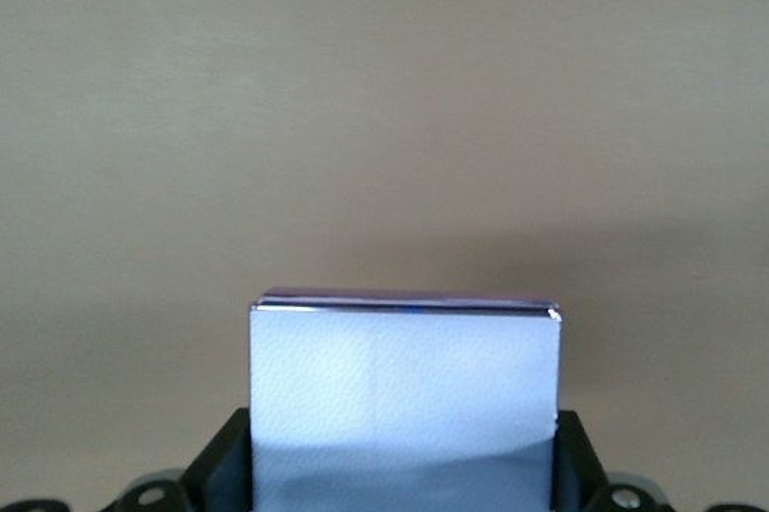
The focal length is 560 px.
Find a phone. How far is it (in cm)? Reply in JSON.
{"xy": [405, 406], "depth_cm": 13.4}
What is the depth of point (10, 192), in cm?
34.6
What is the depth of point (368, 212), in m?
0.373
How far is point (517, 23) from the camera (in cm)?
36.9
